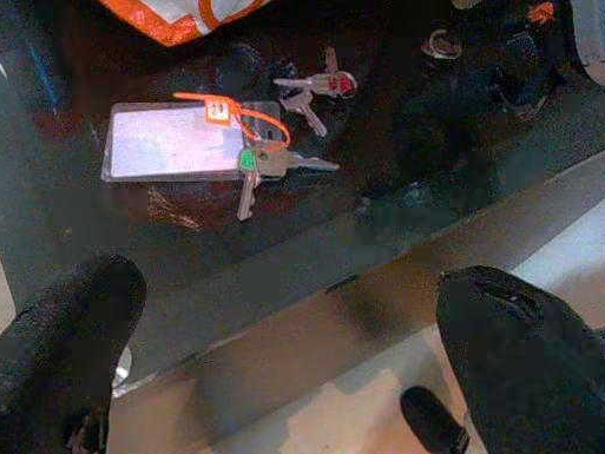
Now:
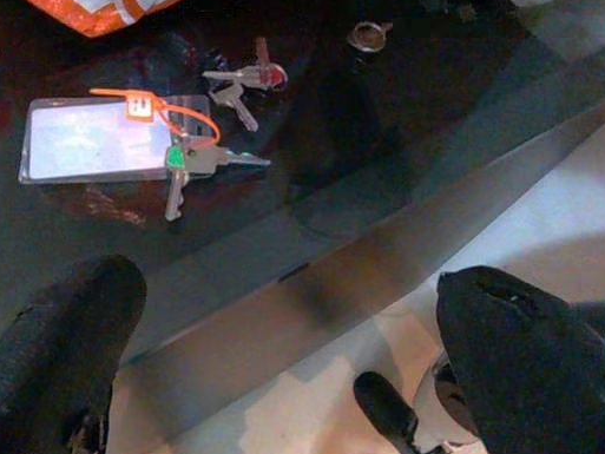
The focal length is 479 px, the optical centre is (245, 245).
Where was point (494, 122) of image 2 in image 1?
[568, 132]
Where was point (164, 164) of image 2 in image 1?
[237, 166]
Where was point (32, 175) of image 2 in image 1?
[113, 173]
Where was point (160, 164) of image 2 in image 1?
[234, 166]
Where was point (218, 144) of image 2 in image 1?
[288, 148]
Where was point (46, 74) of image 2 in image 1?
[125, 80]
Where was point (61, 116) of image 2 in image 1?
[142, 119]
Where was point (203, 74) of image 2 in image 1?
[274, 82]
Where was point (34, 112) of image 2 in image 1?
[117, 115]
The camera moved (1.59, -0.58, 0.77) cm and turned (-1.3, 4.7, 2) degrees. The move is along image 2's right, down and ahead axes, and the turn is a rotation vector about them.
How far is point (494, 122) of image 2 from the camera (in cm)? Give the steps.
In image 1: (568, 132)
Lens distortion: small
Without the rotation = (568, 132) rotated by (1.3, -4.7, -2) degrees = (511, 116)
Shift in x = 511 − 494 = 17 px
Pixels from centre = 511 − 245 = 266 px
Depth = (focal length × move right − pixels from centre × move ahead) ÷ shift = (479 × 1.59 − 266 × 0.77) ÷ 17 = (761.61 − 204.82) ÷ 17 = 556.79 ÷ 17 = 32.8 cm
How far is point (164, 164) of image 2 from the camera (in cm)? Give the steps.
In image 1: (237, 166)
Lens distortion: small
Without the rotation = (237, 166) rotated by (1.3, -4.7, -2) degrees = (194, 155)
Shift in x = 194 − 164 = 30 px
Pixels from centre = 194 − 245 = -51 px
Depth = (focal length × move right − pixels from centre × move ahead) ÷ shift = (479 × 1.59 − (-51) × 0.77) ÷ 30 = (761.61 − (-39.27)) ÷ 30 = 800.88 ÷ 30 = 26.7 cm
